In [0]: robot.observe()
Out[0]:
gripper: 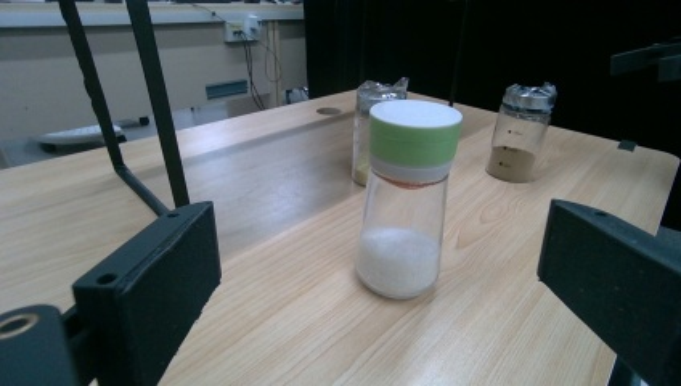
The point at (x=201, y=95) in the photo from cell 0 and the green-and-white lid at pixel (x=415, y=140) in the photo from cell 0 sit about 1715 mm from each other.
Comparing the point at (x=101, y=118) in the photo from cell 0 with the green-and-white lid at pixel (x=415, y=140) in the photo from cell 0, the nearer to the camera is the green-and-white lid at pixel (x=415, y=140) in the photo from cell 0.
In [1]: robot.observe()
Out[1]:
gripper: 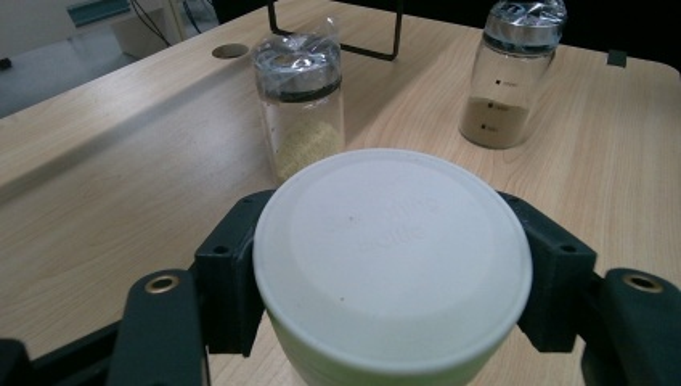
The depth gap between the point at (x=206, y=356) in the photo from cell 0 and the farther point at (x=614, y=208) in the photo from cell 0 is 191 mm.
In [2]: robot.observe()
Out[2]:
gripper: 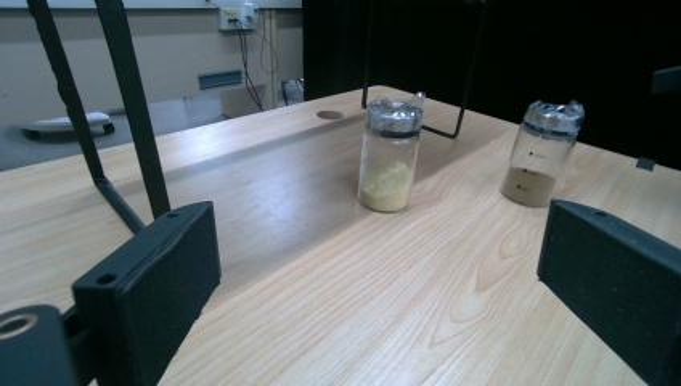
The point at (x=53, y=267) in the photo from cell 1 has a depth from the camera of 269 mm.
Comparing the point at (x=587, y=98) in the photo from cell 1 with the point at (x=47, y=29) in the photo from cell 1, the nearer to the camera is the point at (x=587, y=98) in the photo from cell 1.
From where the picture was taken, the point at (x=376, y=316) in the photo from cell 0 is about 272 mm away.
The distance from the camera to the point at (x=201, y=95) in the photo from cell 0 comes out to 1704 mm.
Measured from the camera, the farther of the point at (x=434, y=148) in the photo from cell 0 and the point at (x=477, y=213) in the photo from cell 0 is the point at (x=477, y=213) in the photo from cell 0.
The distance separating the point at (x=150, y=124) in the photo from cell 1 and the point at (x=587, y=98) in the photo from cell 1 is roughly 535 mm.
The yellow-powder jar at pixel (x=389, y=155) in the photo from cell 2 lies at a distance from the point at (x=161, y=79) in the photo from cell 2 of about 1490 mm.
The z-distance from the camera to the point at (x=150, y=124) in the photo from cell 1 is 411 mm.
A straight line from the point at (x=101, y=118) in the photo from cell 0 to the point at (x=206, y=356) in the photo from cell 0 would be 344 mm long.
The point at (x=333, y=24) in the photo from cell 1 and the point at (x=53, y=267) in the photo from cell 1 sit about 540 mm from each other.
